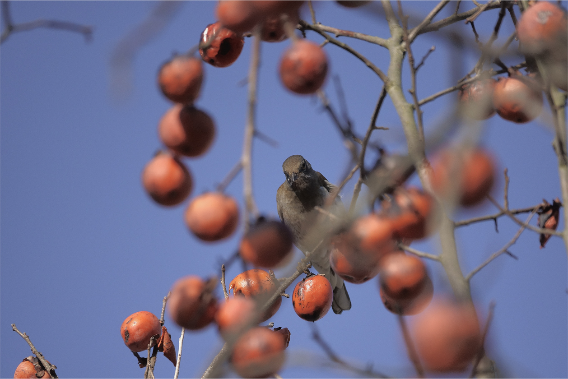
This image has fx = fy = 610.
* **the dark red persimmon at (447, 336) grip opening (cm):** 5
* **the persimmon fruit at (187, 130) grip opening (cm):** 5
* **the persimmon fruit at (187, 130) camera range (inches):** 20
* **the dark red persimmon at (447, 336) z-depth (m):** 0.44
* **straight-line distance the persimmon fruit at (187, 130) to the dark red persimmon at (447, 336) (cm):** 26
